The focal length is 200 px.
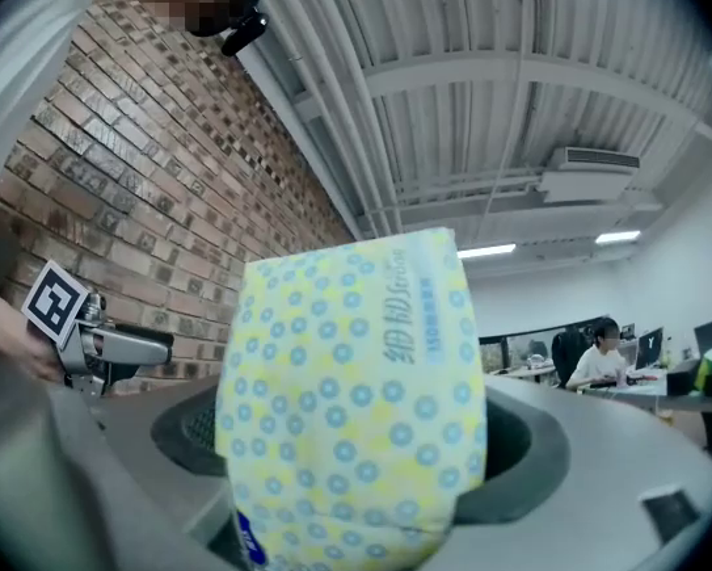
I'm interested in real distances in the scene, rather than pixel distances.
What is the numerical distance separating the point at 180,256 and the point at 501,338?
422.0 centimetres

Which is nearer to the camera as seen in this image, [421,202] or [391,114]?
[391,114]

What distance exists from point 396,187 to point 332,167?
75.7 centimetres

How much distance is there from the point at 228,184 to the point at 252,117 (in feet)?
1.46

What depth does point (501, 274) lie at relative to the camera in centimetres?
304.0

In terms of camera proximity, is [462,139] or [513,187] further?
[513,187]

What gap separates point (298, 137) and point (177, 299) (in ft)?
4.10

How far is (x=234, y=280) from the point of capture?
2.073 feet

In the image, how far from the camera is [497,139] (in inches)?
54.99

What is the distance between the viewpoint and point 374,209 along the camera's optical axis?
6.377ft

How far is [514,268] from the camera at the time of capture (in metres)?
2.83

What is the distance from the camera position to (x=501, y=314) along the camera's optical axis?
308.7cm

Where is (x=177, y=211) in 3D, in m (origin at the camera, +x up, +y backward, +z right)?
(0.210, -0.425, -0.515)

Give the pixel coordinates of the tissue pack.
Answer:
(350, 406)

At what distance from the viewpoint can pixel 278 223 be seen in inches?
35.59

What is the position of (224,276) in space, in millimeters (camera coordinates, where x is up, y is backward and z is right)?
(29, -592, -446)

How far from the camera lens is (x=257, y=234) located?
759mm

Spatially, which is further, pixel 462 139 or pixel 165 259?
pixel 462 139
